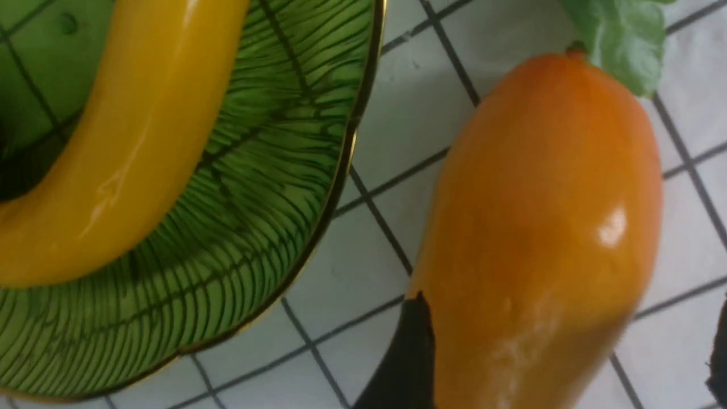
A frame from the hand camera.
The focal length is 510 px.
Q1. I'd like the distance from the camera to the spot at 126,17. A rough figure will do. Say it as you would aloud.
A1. fourteen centimetres

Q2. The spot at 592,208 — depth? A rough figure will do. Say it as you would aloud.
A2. eleven centimetres

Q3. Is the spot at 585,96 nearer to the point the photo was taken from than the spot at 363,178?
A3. yep

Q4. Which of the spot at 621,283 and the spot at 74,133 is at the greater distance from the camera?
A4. the spot at 74,133

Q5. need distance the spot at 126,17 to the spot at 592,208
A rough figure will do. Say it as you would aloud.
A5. thirteen centimetres

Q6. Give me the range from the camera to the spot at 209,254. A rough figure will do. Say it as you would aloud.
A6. nineteen centimetres

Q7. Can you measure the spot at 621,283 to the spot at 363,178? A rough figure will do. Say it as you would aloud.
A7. nine centimetres

